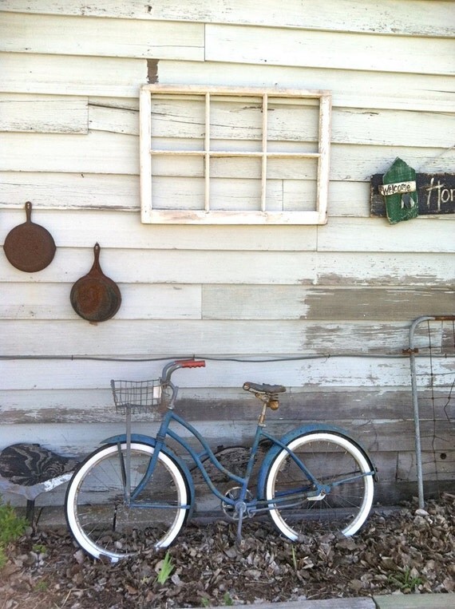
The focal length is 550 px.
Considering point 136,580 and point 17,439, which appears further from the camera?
point 17,439

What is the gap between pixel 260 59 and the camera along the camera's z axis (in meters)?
3.31

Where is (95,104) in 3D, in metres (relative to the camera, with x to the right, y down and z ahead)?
(-0.78, -1.19, 3.26)

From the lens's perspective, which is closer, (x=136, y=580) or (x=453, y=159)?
(x=136, y=580)

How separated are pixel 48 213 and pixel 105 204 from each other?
1.14 ft

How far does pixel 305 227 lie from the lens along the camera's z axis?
3.48 metres

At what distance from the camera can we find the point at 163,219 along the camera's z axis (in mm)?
3307

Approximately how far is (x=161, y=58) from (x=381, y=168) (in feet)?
4.96

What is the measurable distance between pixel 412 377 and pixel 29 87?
116 inches

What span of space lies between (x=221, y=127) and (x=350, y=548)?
2628mm

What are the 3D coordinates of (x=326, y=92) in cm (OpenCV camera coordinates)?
(59, -128, 331)

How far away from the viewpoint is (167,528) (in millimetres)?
3426

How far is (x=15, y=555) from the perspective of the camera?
314 cm

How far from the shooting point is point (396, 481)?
379 cm

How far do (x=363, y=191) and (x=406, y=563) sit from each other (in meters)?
2.21

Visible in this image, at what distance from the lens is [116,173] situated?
130 inches

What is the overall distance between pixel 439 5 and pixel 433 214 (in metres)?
1.27

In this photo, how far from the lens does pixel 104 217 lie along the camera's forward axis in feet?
11.0

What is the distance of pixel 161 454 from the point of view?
3.21m

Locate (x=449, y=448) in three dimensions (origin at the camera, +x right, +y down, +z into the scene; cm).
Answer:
(154, 100, 381)
